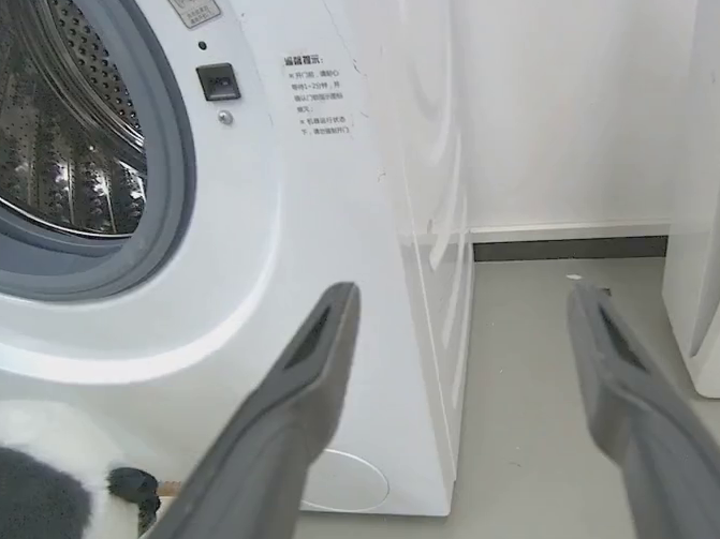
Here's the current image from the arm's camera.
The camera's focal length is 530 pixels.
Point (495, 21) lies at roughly 73 cm from the camera.
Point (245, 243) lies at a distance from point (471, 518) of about 39 cm.
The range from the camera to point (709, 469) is 6 cm.
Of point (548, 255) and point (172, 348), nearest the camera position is point (172, 348).
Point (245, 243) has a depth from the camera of 42 cm.
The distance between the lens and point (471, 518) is 57 cm.
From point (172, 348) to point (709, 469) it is 49 cm.
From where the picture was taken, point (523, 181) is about 86 cm away.
